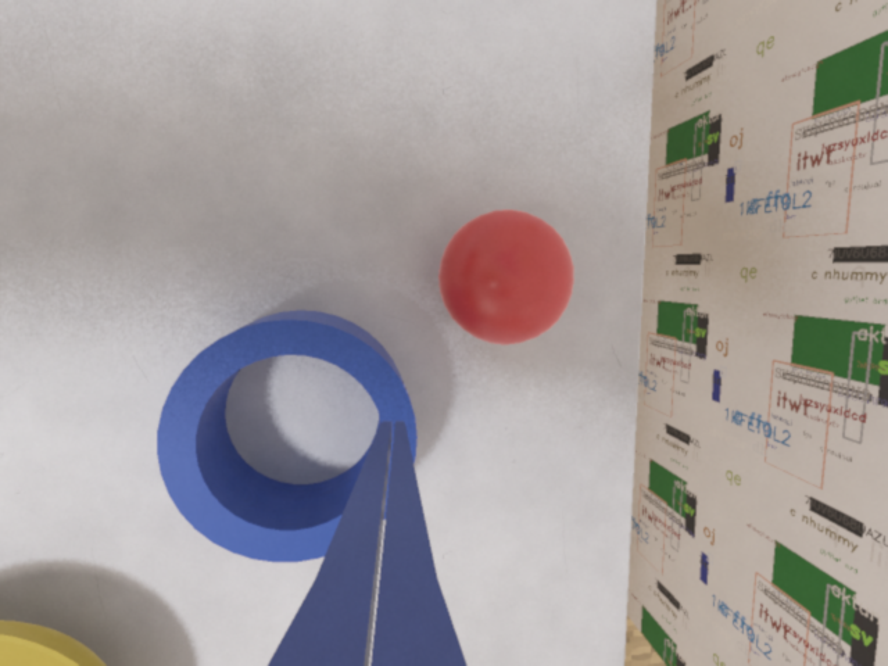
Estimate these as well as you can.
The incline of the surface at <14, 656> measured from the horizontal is 0 degrees.
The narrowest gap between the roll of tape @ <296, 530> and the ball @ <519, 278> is 1.4 inches.
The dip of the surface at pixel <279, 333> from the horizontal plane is 0 degrees.
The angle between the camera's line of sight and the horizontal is 78 degrees.
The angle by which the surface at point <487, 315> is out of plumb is 47 degrees.
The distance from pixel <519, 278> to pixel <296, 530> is 5.6 inches.
